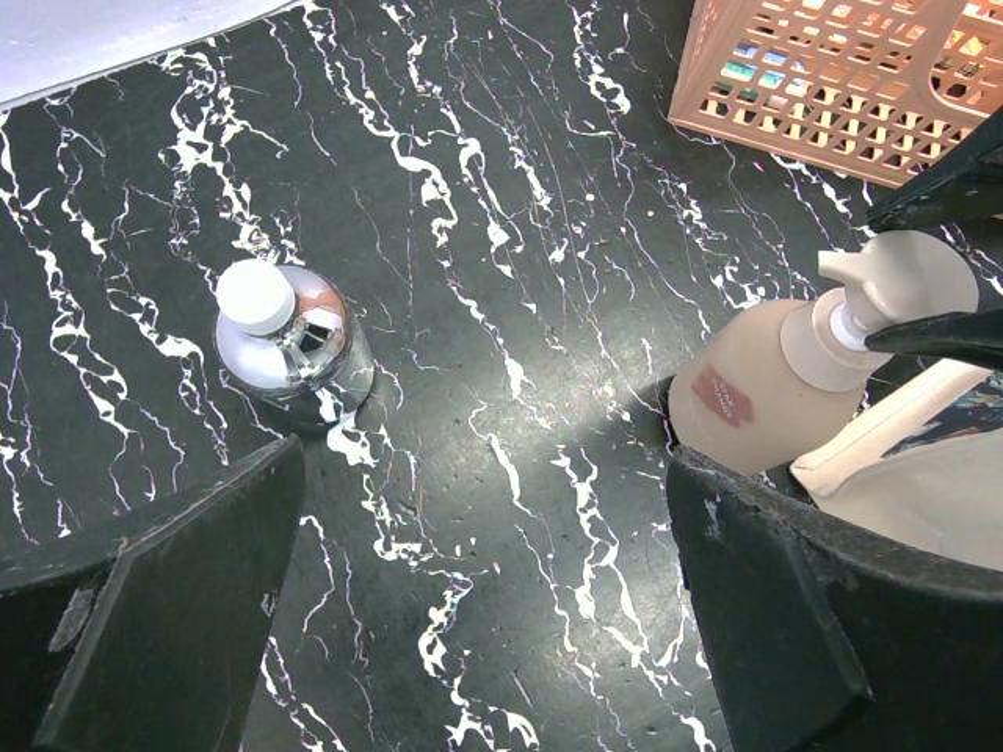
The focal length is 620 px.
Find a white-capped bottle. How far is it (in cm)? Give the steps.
Position in the image: (290, 340)
Endpoints: (258, 395), (327, 281)
Span in pixels = sqrt((327 - 258)^2 + (395 - 281)^2) = 133 px
Physical span: about 7.0 cm
Depth = focal length * physical span / span in pixels = 620 * 7.0 / 133 = 32.6 cm
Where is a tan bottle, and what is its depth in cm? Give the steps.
Position in the image: (778, 383)
Endpoints: (777, 301), (861, 394)
Span in pixels = sqrt((861 - 777)^2 + (394 - 301)^2) = 125 px
Physical span: about 6.0 cm
Depth = focal length * physical span / span in pixels = 620 * 6.0 / 125 = 29.8 cm
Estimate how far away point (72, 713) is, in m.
0.07
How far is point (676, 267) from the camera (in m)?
0.47
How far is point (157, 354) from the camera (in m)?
0.43
